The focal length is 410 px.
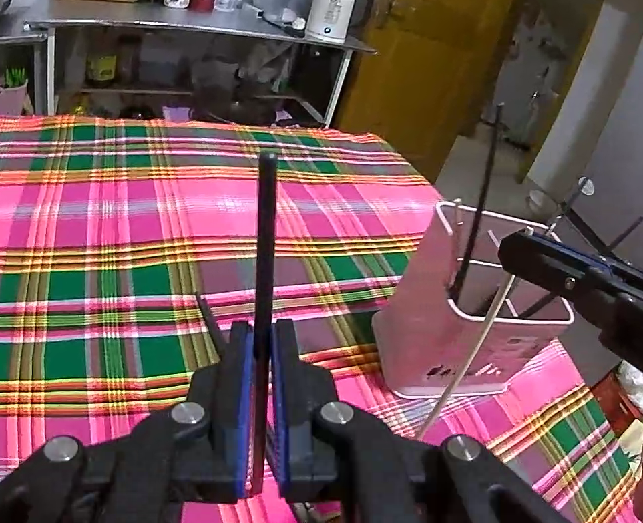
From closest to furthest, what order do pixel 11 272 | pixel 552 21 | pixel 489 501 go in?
1. pixel 489 501
2. pixel 11 272
3. pixel 552 21

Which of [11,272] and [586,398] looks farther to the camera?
[586,398]

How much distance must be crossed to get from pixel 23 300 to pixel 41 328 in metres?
0.03

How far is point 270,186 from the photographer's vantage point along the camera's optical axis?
96 millimetres

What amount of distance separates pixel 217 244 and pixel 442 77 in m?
1.72

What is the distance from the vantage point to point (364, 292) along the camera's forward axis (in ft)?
1.39

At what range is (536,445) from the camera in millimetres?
339

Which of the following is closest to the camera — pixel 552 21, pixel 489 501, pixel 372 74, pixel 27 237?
pixel 489 501

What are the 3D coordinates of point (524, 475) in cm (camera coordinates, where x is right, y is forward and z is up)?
(19.4, 31.0, -19.8)

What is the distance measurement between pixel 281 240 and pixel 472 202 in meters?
2.14

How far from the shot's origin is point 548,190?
8.980 ft

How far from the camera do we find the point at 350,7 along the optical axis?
3.919 feet

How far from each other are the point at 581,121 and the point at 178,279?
3.00 m

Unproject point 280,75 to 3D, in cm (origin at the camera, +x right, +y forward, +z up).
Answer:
(-15.6, 157.5, 76.9)

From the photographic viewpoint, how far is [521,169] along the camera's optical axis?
3.01m

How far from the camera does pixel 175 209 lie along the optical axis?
0.42 metres

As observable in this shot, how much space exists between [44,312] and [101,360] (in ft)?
0.22

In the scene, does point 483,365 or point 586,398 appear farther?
point 586,398

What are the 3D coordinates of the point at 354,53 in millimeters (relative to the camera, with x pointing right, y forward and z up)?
(151, 1479, 811)

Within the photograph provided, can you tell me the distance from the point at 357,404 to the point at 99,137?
465 mm

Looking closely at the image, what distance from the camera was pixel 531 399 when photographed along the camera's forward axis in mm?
379

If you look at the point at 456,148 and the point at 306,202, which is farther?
the point at 456,148

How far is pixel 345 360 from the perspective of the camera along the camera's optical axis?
0.35 meters
